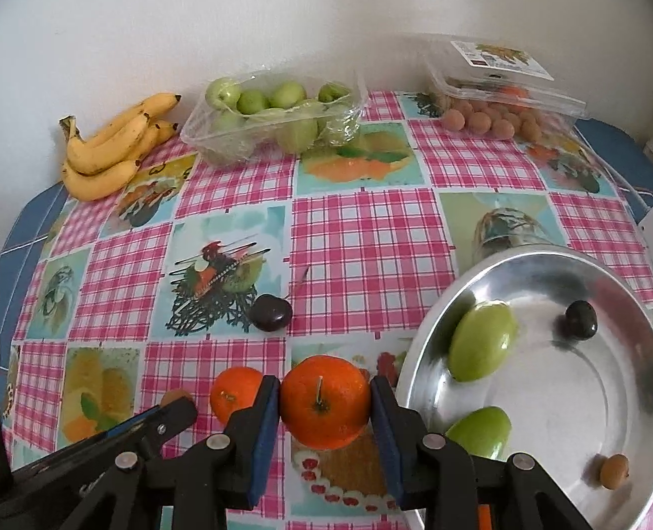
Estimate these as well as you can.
how far away is the point at x=468, y=96 from the camera in this shot
(in centimetres) Reply in plain English. I'd say 23.5 centimeters.
how far away is the point at x=108, y=256 from the camera in this shot
(in centimetres) Reply in plain English. Close to 28.2 centimeters.
Is the point at x=199, y=293 farther from the camera than the point at x=68, y=199, or is it the other way around? Reply in plain English. The point at x=68, y=199 is further.
Distance of the point at x=422, y=310 from the lens? (in centimetres) Reply in plain English. Its depth is about 20.4 centimeters.
Estimate the distance from the camera to the point at x=426, y=500. (in centimetres) Reply in plain English. 5.8 centimeters from the camera.
What's the straight distance from the point at x=342, y=313 over to the point at x=68, y=199? (in centimetres) Reply in plain English. My estimate is 52.1 centimeters.
From the viewpoint of this shot, is the point at x=342, y=313 under 12 centimeters away? Write 1 for yes and 0 for no. 0
